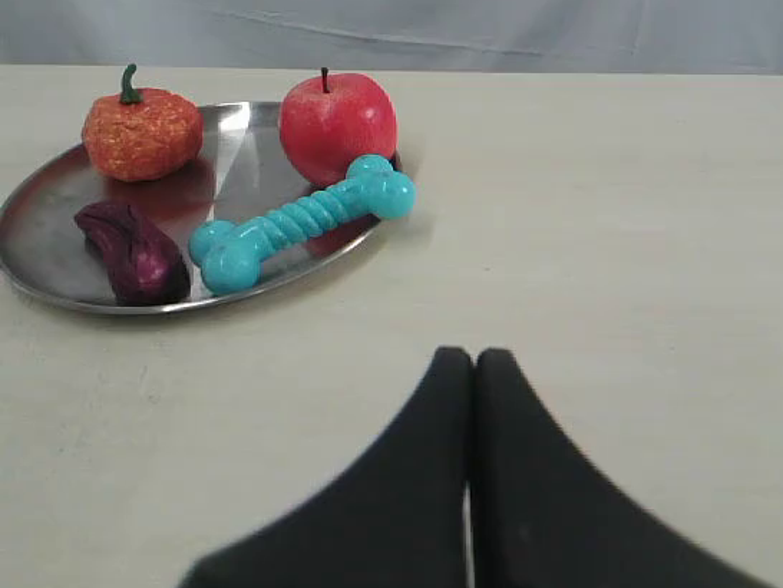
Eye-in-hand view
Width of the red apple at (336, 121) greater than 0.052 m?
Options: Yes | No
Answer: Yes
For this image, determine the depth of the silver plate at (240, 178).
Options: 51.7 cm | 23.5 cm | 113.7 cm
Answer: 51.7 cm
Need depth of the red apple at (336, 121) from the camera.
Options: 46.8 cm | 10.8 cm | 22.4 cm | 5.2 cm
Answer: 46.8 cm
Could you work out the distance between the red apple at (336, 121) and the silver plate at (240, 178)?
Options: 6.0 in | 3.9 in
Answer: 3.9 in
